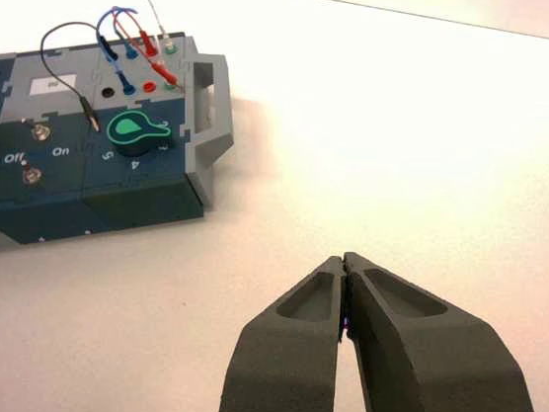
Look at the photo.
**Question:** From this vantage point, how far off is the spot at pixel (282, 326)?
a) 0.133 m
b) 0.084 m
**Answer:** b)

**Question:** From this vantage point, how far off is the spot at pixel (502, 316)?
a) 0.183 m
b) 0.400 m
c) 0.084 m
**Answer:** b)

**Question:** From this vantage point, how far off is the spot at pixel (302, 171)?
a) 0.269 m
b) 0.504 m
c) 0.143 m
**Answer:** b)

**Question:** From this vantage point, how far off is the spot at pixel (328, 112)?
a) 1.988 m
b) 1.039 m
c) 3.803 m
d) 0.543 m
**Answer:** d)

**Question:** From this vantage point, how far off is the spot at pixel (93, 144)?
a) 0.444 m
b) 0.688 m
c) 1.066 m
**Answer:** a)

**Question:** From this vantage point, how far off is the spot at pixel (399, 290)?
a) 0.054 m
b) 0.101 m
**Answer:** b)

